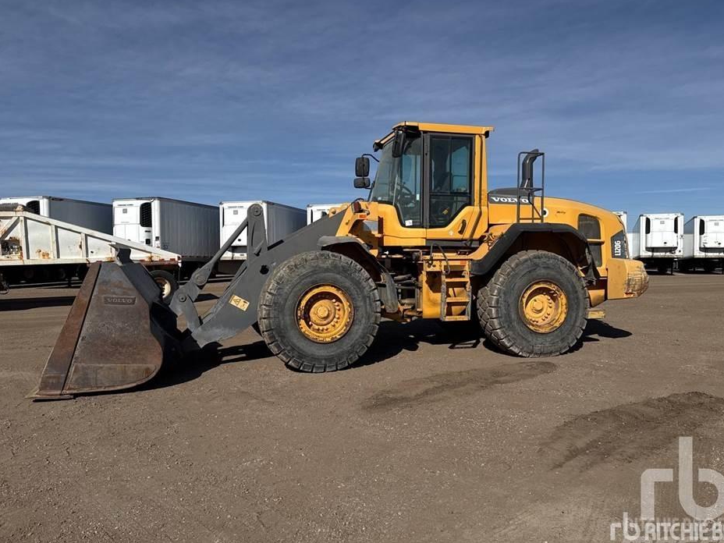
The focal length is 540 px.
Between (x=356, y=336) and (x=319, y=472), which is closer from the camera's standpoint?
(x=319, y=472)

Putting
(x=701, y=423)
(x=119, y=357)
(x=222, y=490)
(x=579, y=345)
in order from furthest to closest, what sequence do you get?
(x=579, y=345)
(x=119, y=357)
(x=701, y=423)
(x=222, y=490)

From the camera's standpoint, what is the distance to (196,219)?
74.1ft

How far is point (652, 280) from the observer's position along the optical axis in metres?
24.3

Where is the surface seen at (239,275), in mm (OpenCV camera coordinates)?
(-1456, 41, 6387)

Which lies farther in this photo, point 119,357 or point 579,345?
point 579,345

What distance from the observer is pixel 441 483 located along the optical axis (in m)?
3.35

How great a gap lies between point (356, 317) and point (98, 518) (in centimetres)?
358

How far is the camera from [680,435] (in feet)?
13.4

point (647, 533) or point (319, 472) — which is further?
point (319, 472)

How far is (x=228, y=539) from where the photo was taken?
2796 mm

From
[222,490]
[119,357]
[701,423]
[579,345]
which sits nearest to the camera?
[222,490]

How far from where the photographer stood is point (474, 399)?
500 centimetres

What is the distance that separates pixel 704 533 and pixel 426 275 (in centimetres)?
441

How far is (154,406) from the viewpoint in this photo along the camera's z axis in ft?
16.2

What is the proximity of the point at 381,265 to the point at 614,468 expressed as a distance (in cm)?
387

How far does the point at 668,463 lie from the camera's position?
3595 mm

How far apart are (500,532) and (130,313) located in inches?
158

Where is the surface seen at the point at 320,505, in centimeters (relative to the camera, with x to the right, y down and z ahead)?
(-24, 136, 311)

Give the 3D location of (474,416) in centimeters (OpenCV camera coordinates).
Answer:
(96, 123, 455)

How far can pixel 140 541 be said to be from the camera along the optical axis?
2.78 metres

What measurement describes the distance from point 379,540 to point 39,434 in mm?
3006

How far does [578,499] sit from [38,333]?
9.14 meters
